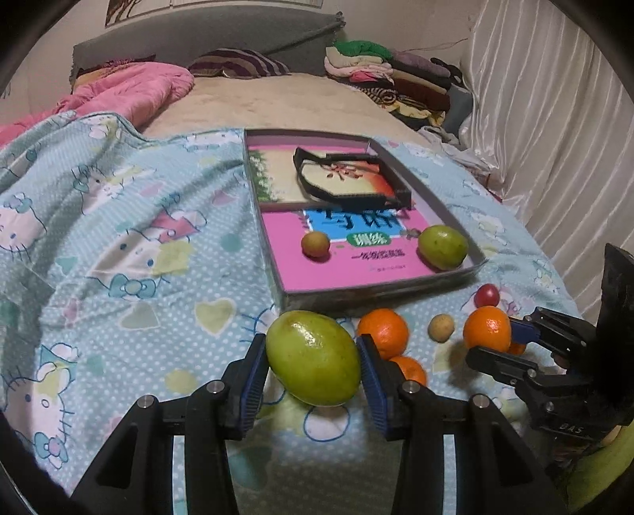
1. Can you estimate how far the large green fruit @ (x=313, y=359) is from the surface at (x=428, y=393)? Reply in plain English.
The actual distance between the surface at (x=428, y=393) and the large green fruit @ (x=313, y=359) is close to 4.8 cm.
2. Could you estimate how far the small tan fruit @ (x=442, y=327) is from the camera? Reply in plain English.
In this image, the depth of the small tan fruit @ (x=442, y=327) is roughly 17.6 cm.
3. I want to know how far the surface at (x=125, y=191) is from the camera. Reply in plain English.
The camera is separated from the surface at (x=125, y=191) by 21.9 cm.
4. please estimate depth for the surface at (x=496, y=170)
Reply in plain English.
From the viewpoint of this photo, the surface at (x=496, y=170) is 112.3 cm away.
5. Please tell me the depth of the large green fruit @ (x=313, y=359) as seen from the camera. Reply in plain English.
The distance from the camera to the large green fruit @ (x=313, y=359) is 9.6 cm.
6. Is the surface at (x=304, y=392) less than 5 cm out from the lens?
nope
